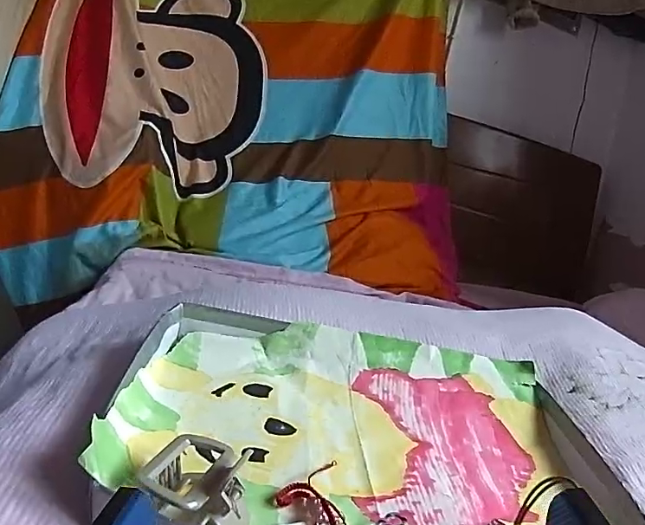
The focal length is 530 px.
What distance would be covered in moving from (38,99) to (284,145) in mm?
679

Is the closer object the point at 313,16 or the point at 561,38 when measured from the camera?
the point at 313,16

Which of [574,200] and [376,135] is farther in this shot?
[574,200]

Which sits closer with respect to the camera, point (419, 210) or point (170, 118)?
point (170, 118)

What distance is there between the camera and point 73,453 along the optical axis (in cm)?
26.2

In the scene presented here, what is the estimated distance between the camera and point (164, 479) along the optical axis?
242 mm

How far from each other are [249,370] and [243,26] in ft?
4.374

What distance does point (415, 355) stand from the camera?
46.1 centimetres

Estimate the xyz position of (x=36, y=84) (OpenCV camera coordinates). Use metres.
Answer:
(-0.728, -0.483, 1.177)

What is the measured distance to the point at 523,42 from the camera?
1.670 m

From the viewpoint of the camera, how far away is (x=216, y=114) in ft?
4.688

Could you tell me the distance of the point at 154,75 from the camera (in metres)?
1.324

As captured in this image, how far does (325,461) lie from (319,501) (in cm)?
5.4

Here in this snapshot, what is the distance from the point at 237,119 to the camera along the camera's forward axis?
1.448m

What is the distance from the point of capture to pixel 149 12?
134.2 cm

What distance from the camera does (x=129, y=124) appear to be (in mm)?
1242

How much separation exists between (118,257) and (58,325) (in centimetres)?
69.0

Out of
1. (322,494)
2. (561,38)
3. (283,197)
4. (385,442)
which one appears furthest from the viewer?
(561,38)

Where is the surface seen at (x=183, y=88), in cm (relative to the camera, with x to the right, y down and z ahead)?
(-38.2, -49.0, 139.3)

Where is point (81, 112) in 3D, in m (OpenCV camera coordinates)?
(-0.596, -0.393, 1.201)

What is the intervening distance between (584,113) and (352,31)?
0.879 meters

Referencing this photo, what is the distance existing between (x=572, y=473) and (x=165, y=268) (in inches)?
35.64

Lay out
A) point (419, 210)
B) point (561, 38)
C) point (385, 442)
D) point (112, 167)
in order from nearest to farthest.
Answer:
1. point (385, 442)
2. point (112, 167)
3. point (419, 210)
4. point (561, 38)
